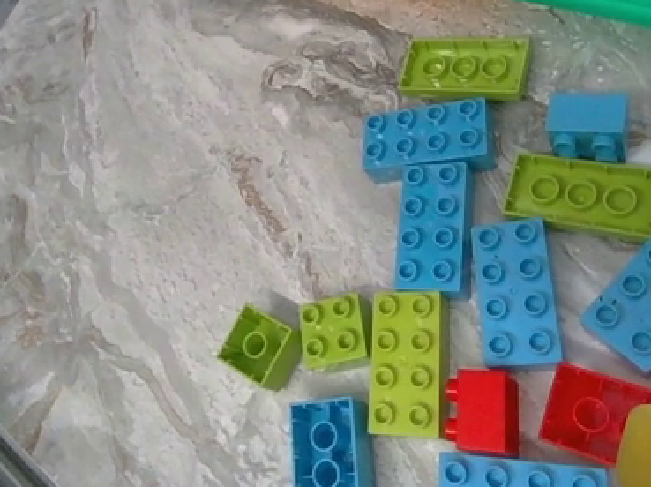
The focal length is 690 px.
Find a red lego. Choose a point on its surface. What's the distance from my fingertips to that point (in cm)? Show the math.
Where the fingertips would meet: at (283, 446), depth ≈ 9.3 cm
Red lego: at (588, 406), depth ≈ 26.5 cm
Ahead = object depth - fingertip depth = 26.5 - 9.3 = 17.2 cm
Right of the fingertips ≈ 12.0 cm
Down from the fingertips ≈ 5.0 cm
Straight-line distance = √(ahead² + right² + down²) = √(17.2² + 12.0² + 5.0²) = 21.6 cm
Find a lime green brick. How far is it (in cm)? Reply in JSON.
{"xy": [568, 193], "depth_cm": 31.0}
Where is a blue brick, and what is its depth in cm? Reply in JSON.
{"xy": [639, 316], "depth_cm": 27.1}
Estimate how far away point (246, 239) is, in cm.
39.7
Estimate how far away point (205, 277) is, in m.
0.400
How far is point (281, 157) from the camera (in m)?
0.408
